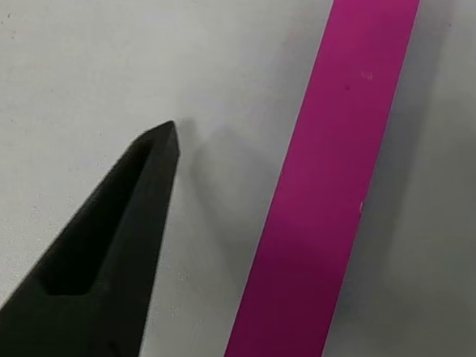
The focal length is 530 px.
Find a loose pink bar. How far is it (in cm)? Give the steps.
Location: (329, 165)
Edge pixels: (285, 159), (370, 183)
Apparent size = sqrt((370 - 285)**2 + (183 - 159)**2) = 88 px
Actual size ~ 2.0 cm
Distance = focal length * actual size / apparent size = 530 * 2.0 / 88 = 12.0 cm
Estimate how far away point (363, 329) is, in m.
0.12
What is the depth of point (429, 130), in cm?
13.0
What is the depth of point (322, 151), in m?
0.12
